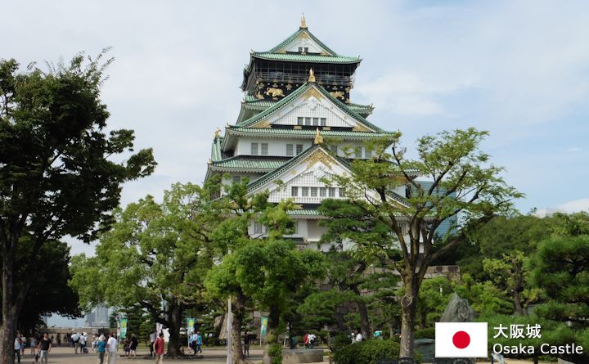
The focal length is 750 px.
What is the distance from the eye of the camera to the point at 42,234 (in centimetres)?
2636

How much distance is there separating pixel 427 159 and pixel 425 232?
2.68 m

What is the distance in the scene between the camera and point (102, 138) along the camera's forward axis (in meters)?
27.1

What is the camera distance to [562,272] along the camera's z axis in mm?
18000

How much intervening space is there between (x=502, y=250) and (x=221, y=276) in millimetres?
35938

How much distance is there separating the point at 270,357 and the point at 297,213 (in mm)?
28197

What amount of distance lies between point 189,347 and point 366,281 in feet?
52.9

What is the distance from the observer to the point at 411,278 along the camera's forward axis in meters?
26.4

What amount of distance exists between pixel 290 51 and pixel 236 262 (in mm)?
44512

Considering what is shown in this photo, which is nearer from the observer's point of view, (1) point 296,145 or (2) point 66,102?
(2) point 66,102

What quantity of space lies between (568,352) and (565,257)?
2.23m

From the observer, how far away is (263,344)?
2131 inches

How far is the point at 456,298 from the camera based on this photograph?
119ft

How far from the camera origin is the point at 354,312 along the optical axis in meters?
49.5

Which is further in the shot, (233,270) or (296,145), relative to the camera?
(296,145)

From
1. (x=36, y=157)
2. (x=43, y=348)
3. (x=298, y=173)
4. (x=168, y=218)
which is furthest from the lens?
(x=298, y=173)

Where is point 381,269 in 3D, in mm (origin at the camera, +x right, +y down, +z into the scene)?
(6065, 6094, 52375)

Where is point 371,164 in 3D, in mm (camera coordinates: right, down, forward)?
(2726, -606, 26531)

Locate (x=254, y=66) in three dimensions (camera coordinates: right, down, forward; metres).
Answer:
(-3.64, -10.58, 69.00)

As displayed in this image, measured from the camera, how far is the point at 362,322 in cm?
4134

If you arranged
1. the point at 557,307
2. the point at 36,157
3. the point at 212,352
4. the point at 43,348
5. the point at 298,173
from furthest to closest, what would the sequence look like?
1. the point at 298,173
2. the point at 212,352
3. the point at 43,348
4. the point at 36,157
5. the point at 557,307

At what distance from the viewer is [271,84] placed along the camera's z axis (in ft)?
228

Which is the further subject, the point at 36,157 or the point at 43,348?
the point at 43,348
